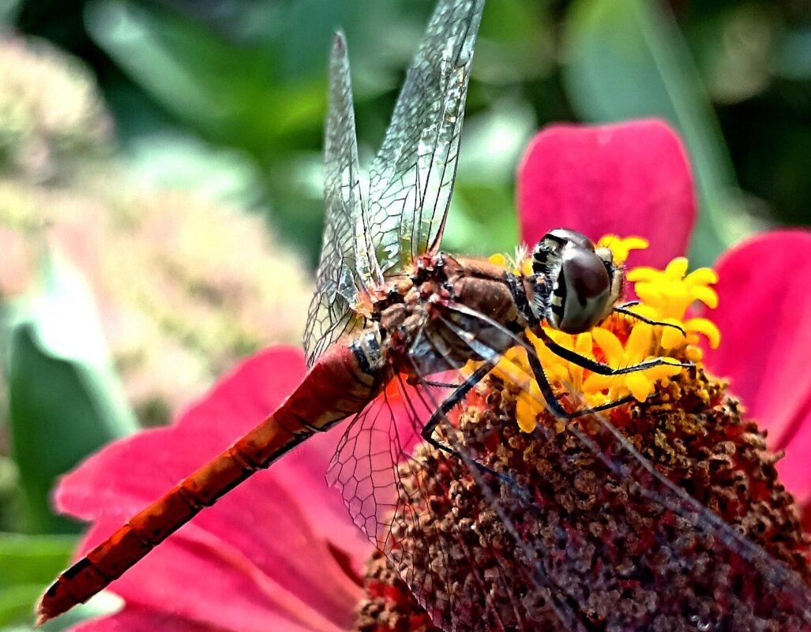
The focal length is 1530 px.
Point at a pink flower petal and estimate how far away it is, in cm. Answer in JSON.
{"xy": [609, 186], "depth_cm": 11.2}
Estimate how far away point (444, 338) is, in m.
0.094
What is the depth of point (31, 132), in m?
0.156
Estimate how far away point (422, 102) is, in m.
0.107
